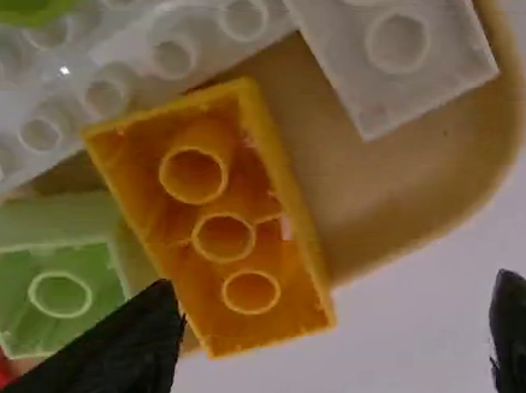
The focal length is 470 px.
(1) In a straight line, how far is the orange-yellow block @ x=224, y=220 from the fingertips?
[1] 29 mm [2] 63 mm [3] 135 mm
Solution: 1
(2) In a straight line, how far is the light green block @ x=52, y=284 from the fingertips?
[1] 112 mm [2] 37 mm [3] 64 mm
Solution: 3
